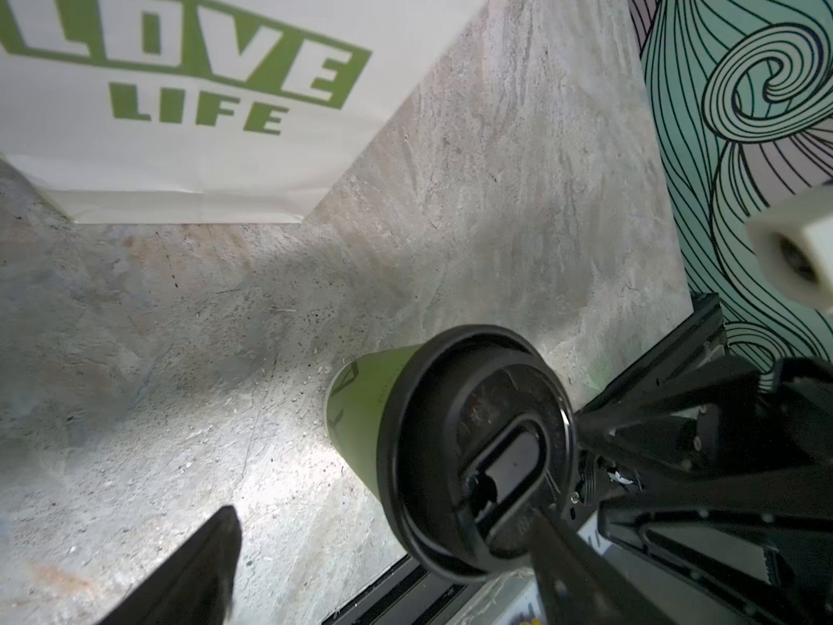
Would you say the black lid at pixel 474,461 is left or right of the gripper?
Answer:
right
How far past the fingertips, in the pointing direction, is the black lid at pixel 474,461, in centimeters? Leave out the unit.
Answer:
1.9
